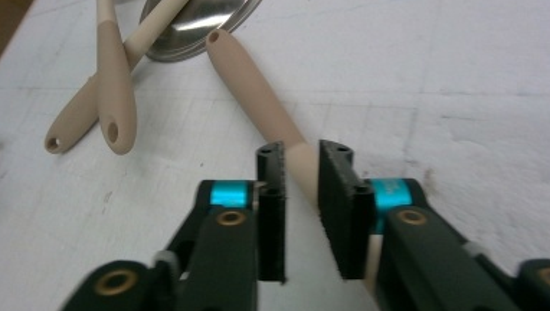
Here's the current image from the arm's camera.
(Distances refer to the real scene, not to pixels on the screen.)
pixel [100, 65] / pixel [51, 25] distance ... 11.9 in.
distance from pixel [288, 42] to pixel [209, 213] ... 5.5 in.
camera-to-pixel [51, 25] distance ... 16.2 in.
pixel [549, 245]–pixel [66, 172] distance ... 11.8 in.
larger camera distance pixel [209, 213] or pixel [66, 172] ... Pixel [66, 172].
